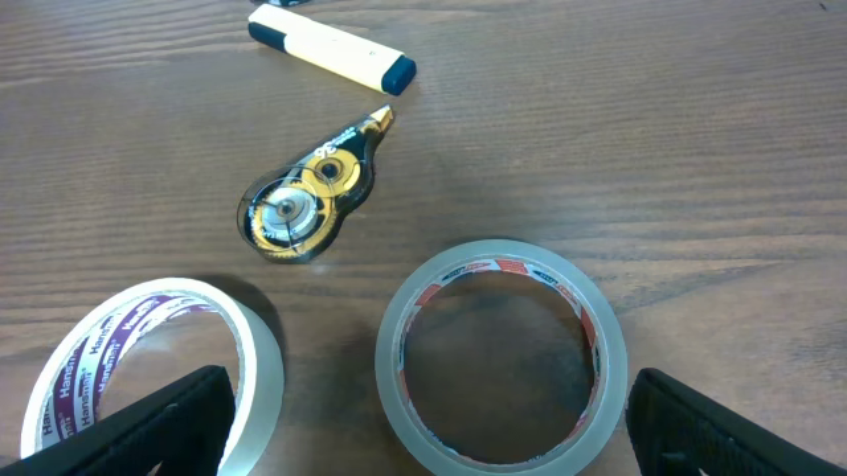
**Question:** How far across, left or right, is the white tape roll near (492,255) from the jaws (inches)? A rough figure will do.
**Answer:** Right: 1 inch

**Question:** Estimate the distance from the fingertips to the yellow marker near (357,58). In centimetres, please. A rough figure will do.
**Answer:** 20 centimetres

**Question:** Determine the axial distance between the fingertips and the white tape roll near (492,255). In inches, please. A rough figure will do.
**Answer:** 3 inches

